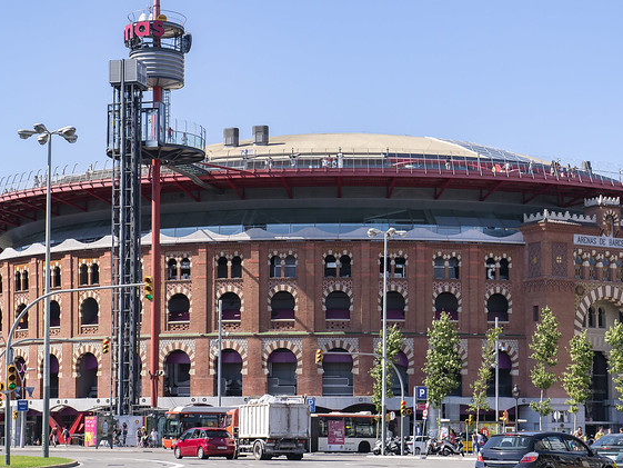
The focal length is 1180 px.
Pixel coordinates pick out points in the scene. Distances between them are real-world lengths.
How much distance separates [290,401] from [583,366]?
28.2 m

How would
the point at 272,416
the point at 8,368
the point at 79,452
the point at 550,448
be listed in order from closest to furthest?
the point at 550,448, the point at 8,368, the point at 272,416, the point at 79,452

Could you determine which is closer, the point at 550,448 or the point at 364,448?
the point at 550,448

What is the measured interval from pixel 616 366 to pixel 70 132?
44.2 m

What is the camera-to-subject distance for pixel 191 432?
181ft

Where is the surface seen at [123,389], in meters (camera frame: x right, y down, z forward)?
(-12.36, 10.24, 77.28)

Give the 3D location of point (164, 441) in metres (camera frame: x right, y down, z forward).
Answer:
(-9.11, 12.91, 72.97)

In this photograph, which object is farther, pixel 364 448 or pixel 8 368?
pixel 364 448

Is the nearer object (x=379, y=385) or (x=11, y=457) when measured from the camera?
(x=11, y=457)

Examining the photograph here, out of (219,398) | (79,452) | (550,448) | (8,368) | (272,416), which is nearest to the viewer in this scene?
(550,448)

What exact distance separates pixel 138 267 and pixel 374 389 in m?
18.0

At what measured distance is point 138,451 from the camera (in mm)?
67278

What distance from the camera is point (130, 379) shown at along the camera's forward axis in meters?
77.3

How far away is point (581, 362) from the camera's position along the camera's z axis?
7770 cm

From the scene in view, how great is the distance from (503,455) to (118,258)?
53.1 meters

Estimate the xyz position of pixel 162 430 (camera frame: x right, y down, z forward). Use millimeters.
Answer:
(-9781, 12920, 77152)

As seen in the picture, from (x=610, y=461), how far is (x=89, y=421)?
5133 centimetres

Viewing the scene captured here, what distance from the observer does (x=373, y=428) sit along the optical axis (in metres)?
73.3

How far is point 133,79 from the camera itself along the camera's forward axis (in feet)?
260

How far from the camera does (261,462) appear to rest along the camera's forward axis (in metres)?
49.2

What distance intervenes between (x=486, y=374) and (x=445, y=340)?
3787 millimetres

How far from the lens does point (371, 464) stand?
48.7 m

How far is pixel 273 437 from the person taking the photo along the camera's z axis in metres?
53.7
